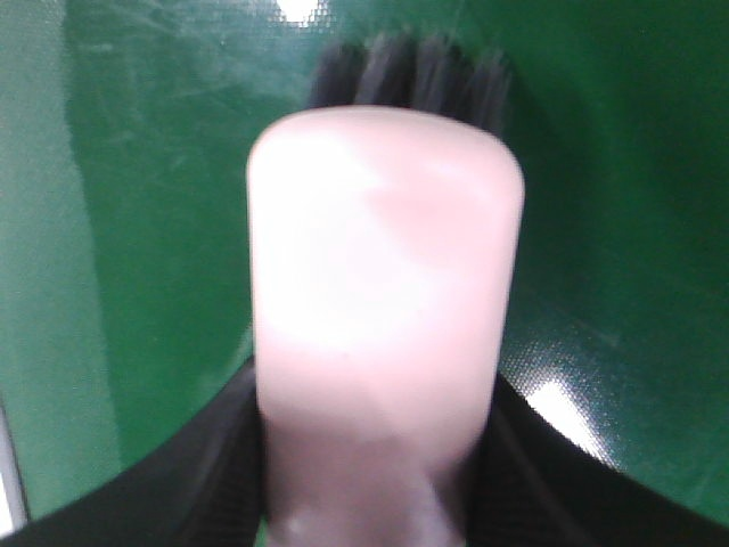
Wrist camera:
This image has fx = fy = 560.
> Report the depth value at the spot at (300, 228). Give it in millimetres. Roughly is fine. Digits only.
89
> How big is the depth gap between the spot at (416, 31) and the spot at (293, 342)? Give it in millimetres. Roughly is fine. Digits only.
22
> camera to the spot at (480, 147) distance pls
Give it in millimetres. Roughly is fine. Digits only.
90
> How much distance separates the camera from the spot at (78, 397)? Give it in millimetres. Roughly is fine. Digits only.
181
